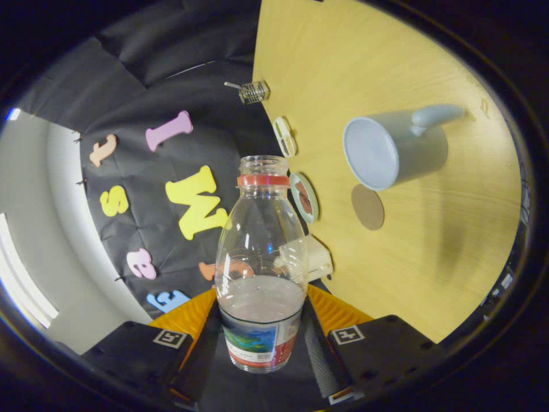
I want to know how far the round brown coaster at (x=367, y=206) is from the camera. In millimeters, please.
367 millimeters

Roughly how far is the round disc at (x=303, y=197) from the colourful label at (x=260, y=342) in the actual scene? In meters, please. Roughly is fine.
0.62 meters

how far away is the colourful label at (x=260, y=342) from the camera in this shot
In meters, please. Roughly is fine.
0.09 meters

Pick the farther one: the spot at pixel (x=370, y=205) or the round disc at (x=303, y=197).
The round disc at (x=303, y=197)

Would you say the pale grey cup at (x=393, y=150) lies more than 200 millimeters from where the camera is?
Nope

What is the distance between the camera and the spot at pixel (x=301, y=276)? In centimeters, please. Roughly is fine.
10 centimeters

